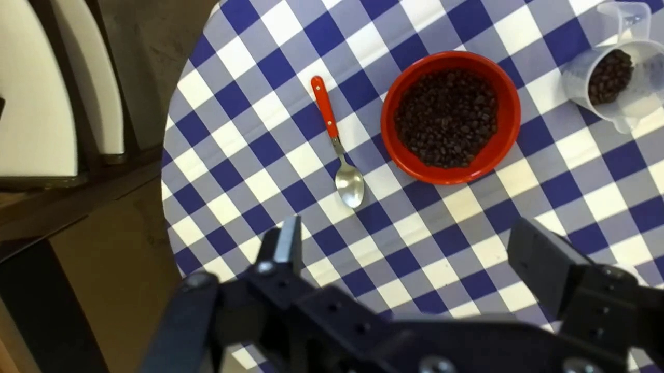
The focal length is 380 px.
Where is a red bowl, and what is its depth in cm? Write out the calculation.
Location: (452, 177)
Endpoints: (381, 118), (520, 118)
Size in pixels = 520 - 381 = 139 px
Actual size ≈ 16.2 cm
Depth = focal length * actual size / size in pixels = 380 * 16.2 / 139 = 44.3 cm
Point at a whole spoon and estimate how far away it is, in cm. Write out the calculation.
Location: (332, 130)
Endpoints: (314, 76), (357, 206)
Size in pixels = sqrt((357 - 314)^2 + (206 - 76)^2) = 137 px
Actual size ≈ 19.8 cm
Depth = focal length * actual size / size in pixels = 380 * 19.8 / 137 = 54.9 cm
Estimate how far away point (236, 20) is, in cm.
51.5
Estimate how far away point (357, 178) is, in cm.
55.7
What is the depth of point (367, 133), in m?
0.536
